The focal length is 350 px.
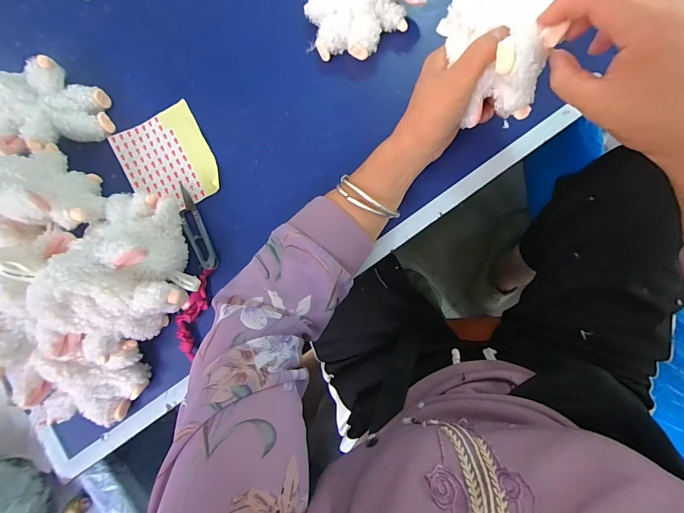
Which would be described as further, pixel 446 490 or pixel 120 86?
pixel 120 86

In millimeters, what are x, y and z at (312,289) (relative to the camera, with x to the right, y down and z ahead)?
(-27, 30, 313)

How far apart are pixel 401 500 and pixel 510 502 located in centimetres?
7.1

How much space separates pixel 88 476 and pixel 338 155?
0.457 m

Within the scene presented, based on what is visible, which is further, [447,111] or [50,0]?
[50,0]

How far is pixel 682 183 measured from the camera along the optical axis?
25.0 cm

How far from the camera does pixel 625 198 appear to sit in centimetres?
42.0

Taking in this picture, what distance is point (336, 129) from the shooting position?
15.45 inches

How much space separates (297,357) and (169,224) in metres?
0.190

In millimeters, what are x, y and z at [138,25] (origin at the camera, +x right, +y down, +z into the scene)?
(-248, -282, 422)

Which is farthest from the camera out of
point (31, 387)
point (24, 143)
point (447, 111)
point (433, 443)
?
point (24, 143)

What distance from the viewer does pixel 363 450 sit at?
307 mm

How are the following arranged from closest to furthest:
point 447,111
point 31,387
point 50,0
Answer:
point 447,111 → point 31,387 → point 50,0

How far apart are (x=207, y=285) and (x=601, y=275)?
47.7 centimetres

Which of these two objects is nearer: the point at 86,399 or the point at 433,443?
the point at 433,443

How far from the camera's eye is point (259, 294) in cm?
30.0

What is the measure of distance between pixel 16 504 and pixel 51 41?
1.760 feet

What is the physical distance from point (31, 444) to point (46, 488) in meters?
0.053

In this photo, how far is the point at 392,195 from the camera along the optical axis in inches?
13.07

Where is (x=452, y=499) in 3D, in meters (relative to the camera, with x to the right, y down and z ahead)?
(0.072, 0.159, 0.227)

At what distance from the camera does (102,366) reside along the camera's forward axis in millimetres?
350

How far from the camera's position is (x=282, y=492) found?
21.3cm

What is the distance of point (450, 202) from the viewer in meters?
0.371
